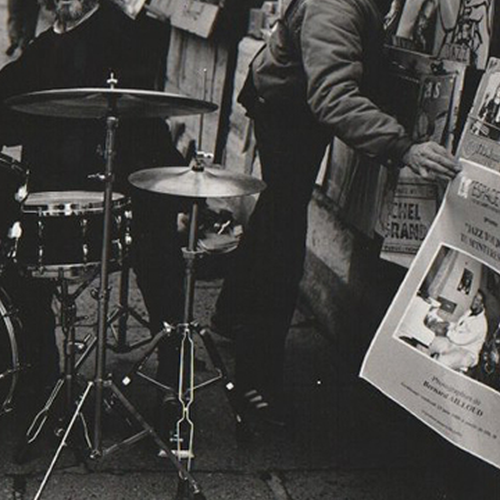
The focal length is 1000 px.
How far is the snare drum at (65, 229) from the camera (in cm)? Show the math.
Opposite edges: (18, 237), (128, 237)
Physical size ~ 35.1 cm
Size in pixels = 128 - 18 = 110 px
Distance from the camera = focal length * physical size / size in pixels = 1000 * 35.1 / 110 = 319.1 cm
